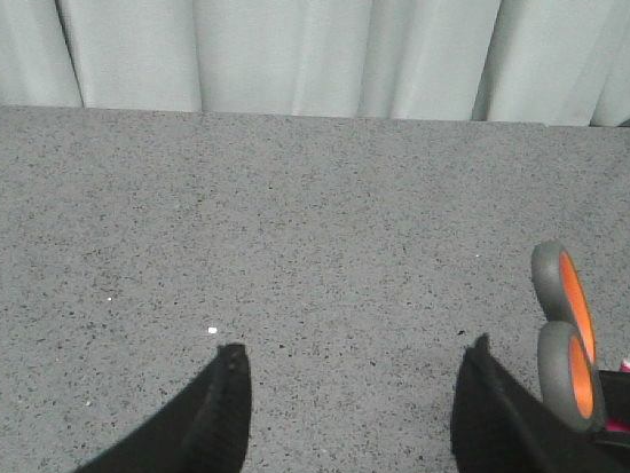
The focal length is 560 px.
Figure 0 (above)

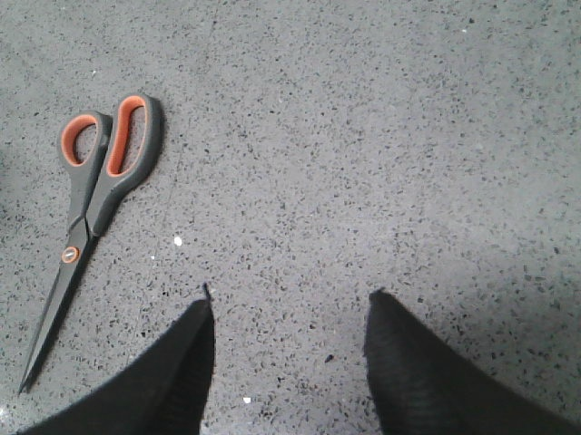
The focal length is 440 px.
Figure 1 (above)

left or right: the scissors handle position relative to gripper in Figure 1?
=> Left
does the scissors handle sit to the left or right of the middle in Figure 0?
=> Right
